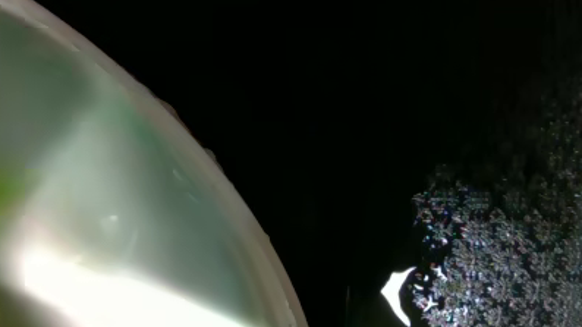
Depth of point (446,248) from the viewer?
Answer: Point (446,248) has a depth from the camera of 3.7 inches.
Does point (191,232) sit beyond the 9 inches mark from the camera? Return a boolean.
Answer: false
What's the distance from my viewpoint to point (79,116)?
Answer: Seen from the camera, point (79,116) lies at a depth of 3.9 inches.
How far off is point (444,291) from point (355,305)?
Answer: distance from point (355,305) to point (444,291) is roughly 0.7 inches
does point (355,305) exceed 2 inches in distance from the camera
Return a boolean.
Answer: true
